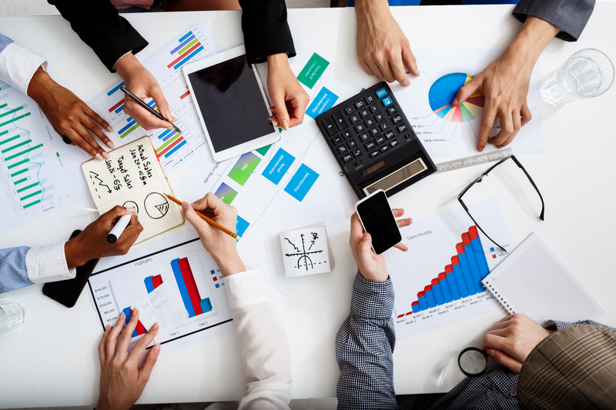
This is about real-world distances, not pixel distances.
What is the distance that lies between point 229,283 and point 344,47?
2.49ft

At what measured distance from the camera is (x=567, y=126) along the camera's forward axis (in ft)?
3.09

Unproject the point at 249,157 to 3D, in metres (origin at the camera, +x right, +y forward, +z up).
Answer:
(-0.17, 0.93, 0.14)

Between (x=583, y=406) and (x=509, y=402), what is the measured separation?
0.46m

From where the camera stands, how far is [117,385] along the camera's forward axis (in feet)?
2.80

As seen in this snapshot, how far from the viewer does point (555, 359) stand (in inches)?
19.3

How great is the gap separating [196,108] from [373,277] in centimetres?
68

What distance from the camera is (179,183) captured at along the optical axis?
927 mm

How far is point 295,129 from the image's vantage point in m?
0.94

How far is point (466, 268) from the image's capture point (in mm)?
924

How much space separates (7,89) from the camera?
3.12 feet

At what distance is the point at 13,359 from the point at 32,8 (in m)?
1.82

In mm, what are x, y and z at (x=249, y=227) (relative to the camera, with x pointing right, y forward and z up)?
(-168, 919, -64)

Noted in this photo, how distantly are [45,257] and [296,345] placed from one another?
72 centimetres

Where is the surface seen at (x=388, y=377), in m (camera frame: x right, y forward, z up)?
(0.21, 0.86, -0.46)

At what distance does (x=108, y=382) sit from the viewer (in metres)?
0.87

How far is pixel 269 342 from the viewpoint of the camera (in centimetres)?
85

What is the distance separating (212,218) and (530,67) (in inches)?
39.0
